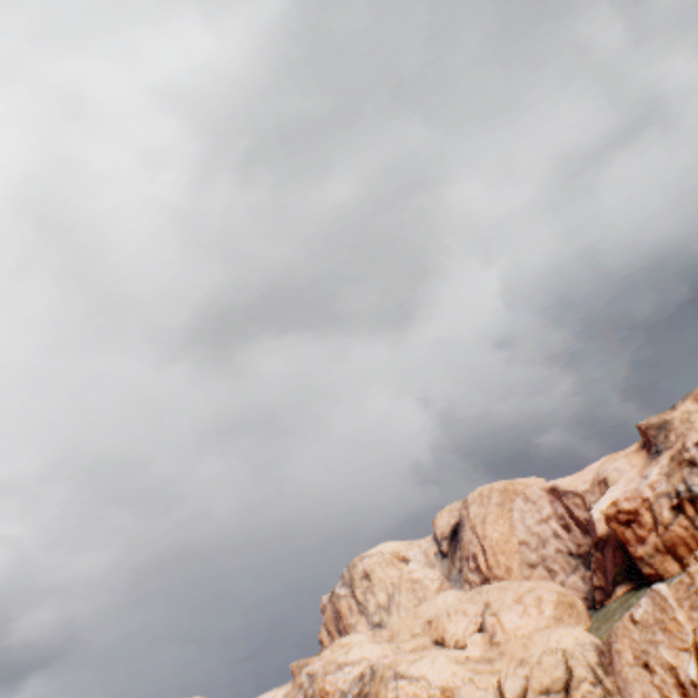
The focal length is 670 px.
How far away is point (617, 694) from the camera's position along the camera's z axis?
1356 inches

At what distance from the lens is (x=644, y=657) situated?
1340 inches

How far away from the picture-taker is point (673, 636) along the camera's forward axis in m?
33.1

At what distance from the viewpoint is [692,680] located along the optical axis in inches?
1235

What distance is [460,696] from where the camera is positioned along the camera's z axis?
245 feet

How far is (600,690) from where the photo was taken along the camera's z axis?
34.0 metres

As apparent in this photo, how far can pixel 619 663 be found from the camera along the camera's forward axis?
35.1m

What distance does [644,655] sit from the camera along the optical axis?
3410 centimetres
